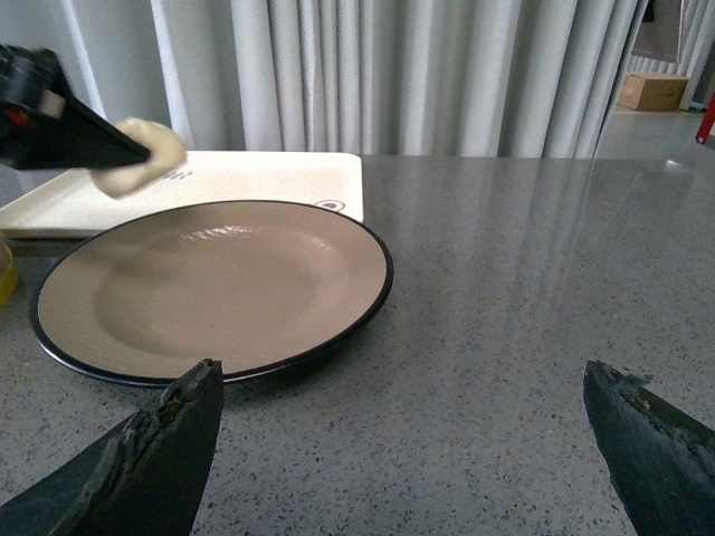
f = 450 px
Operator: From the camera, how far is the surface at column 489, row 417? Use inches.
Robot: 9.8
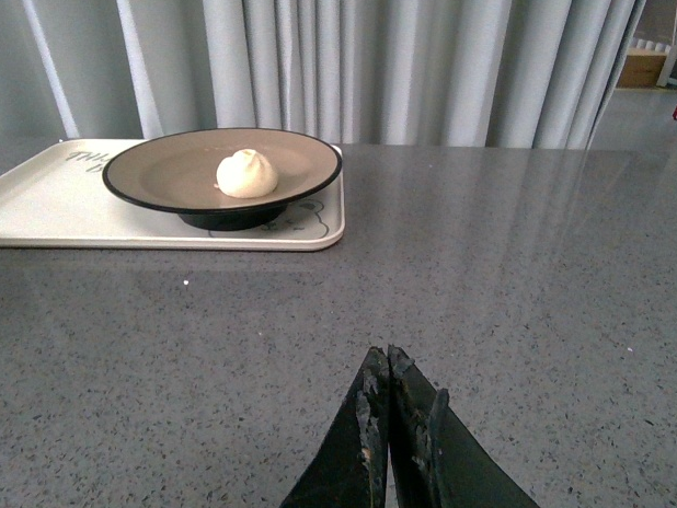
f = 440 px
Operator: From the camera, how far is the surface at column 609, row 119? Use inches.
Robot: 25.5
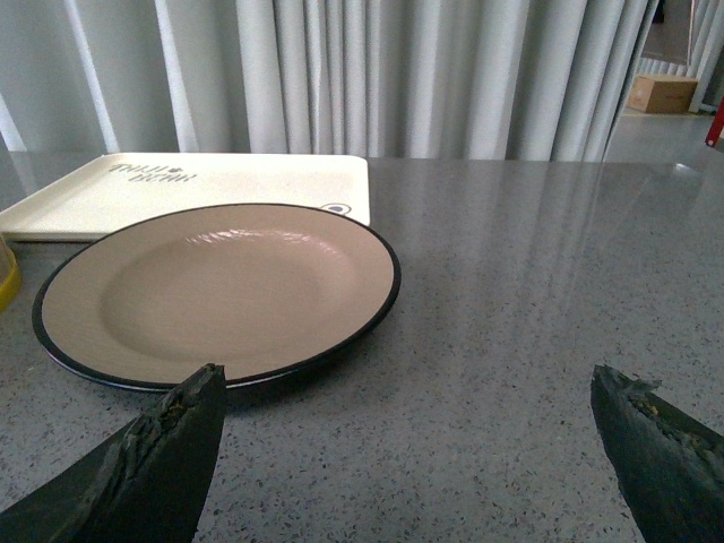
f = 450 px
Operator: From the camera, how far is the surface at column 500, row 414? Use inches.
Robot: 10.0
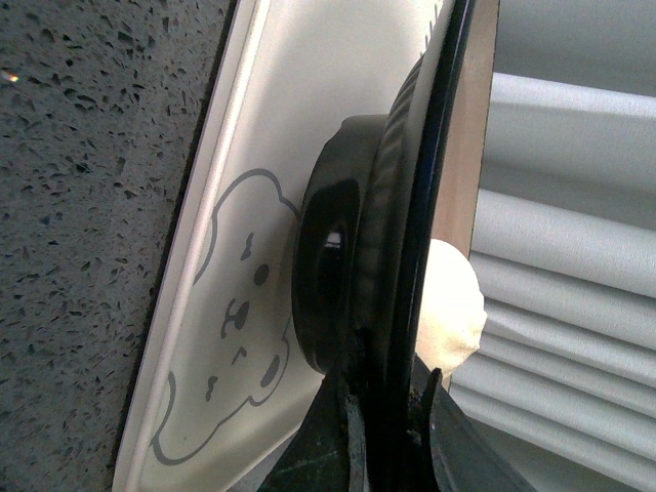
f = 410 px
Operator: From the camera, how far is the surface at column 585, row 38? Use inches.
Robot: 14.7
